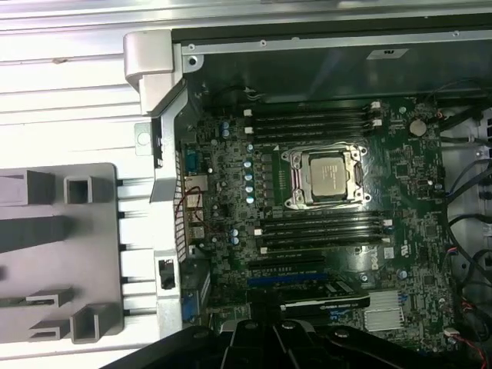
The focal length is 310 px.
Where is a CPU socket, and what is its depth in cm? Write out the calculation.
Position in the image: (327, 174)
Edges: (292, 179), (362, 173)
Size in the image = sqrt((362 - 292)^2 + (179 - 173)^2) = 70 px
True size ≈ 8.3 cm
Distance from the camera = focal length * true size / size in the image = 310 * 8.3 / 70 = 36.8 cm
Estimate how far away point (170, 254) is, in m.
0.204
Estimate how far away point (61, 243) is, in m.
0.363
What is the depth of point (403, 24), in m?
0.214
